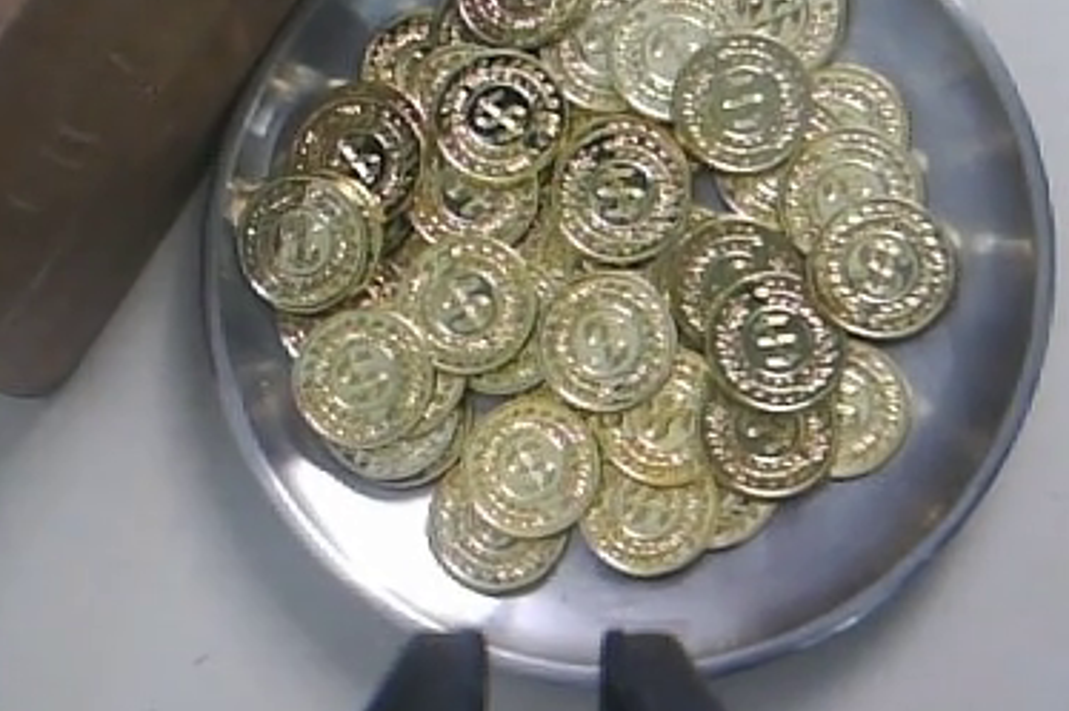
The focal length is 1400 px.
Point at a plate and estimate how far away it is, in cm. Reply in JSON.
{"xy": [847, 543], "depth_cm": 33.1}
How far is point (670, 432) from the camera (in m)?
0.338
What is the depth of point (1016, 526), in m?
0.331
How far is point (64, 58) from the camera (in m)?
0.280
